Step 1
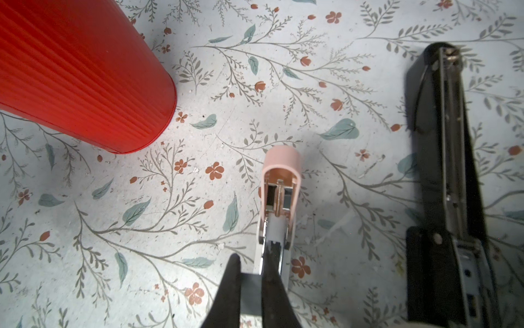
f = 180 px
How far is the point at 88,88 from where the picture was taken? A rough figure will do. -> approx. 124mm
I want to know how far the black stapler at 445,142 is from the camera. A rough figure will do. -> approx. 128mm
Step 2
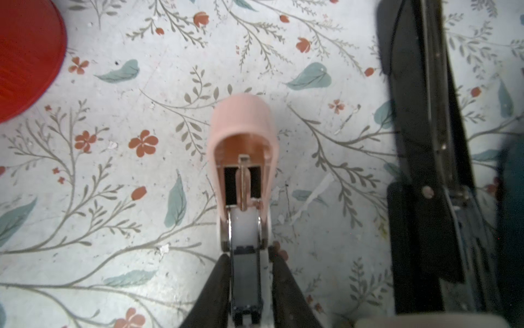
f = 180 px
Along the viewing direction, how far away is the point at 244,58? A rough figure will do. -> approx. 132mm
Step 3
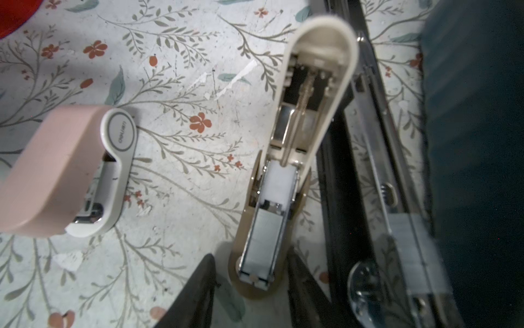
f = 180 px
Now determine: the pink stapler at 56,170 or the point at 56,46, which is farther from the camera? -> the point at 56,46
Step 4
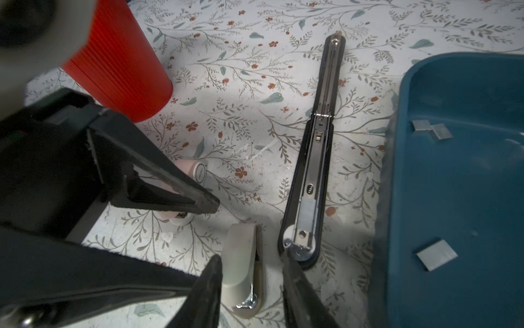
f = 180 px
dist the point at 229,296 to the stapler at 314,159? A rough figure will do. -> approx. 126mm
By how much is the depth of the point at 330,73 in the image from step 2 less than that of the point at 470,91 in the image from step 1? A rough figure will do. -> 26mm
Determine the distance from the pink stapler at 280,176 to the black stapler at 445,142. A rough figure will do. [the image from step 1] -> approx. 124mm
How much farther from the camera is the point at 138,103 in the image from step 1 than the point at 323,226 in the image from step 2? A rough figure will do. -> 41mm
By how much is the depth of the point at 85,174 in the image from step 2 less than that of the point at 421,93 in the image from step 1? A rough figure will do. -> 36mm
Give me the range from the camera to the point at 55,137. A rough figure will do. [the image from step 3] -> approx. 83mm
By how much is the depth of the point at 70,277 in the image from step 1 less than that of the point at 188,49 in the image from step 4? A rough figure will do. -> 195mm
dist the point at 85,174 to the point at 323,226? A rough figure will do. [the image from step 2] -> approx. 151mm
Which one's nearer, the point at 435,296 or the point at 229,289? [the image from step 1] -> the point at 229,289
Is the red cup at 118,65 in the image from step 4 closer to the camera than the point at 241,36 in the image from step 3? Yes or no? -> no
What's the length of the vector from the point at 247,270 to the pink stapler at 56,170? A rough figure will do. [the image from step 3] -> approx. 89mm
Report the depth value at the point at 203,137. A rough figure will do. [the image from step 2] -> approx. 121mm
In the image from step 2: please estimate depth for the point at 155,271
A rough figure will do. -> approx. 107mm
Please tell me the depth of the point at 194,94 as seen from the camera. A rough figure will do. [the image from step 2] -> approx. 125mm
